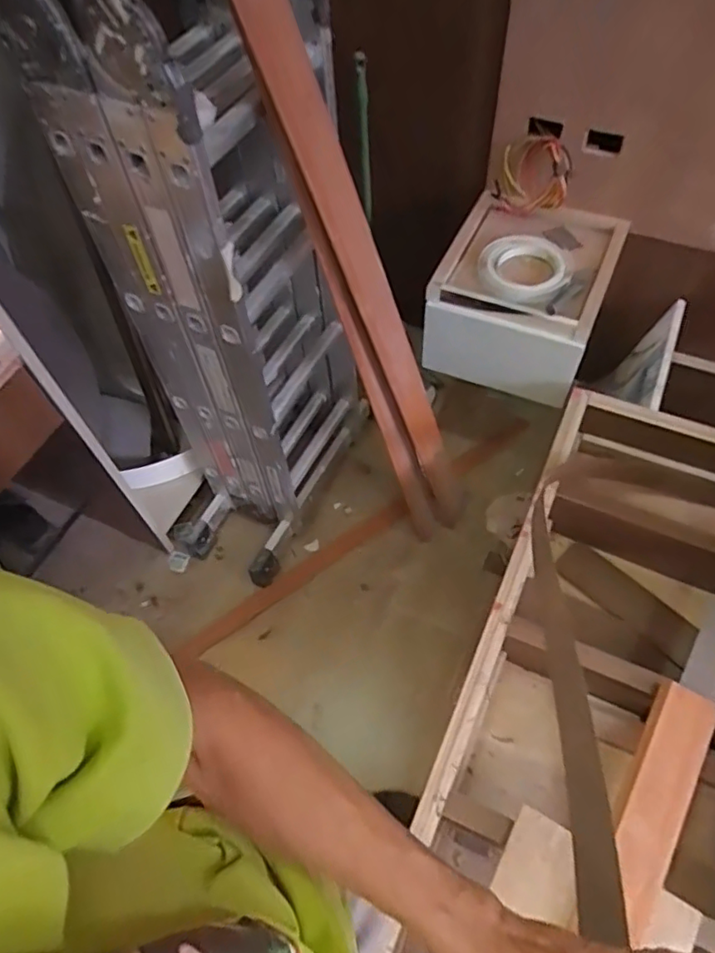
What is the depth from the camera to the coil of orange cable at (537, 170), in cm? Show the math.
Edge pixels: (495, 180), (568, 180)
Real size across the view ≈ 16.7 cm
Apparent size = 568 − 495 = 73 px
Focal length ≈ 600 px
Distance = focal length × real size ÷ apparent size = 600 × 16.7 ÷ 73 = 137.3 cm
